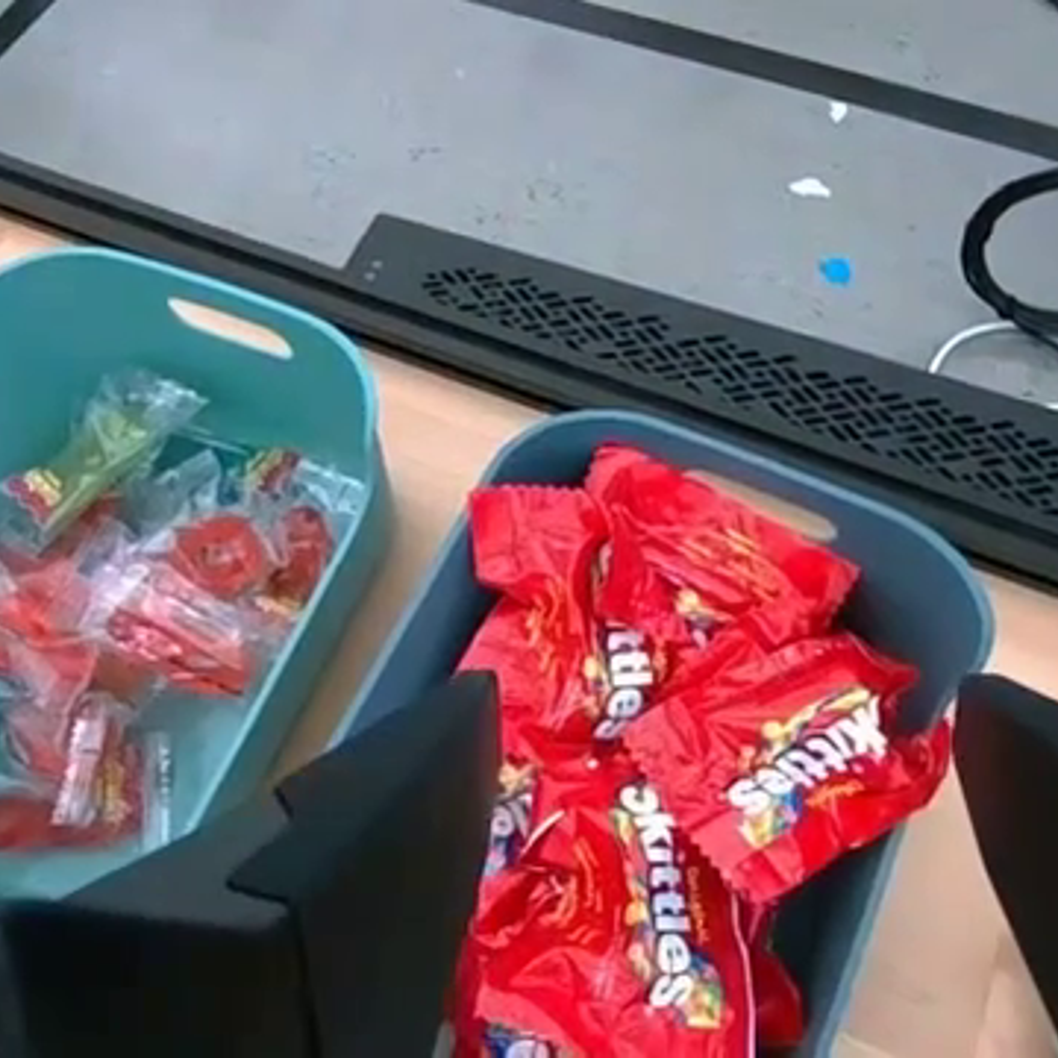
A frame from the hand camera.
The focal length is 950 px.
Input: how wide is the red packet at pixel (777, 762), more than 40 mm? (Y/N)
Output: Y
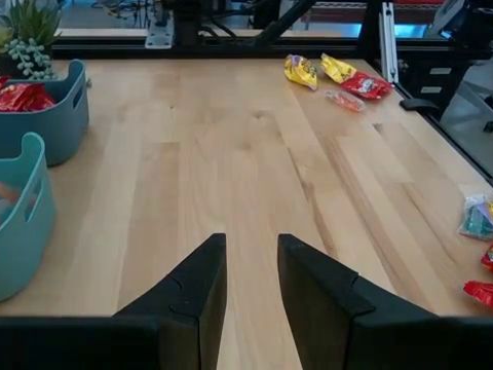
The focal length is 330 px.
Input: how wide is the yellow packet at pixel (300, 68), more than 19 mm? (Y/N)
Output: Y
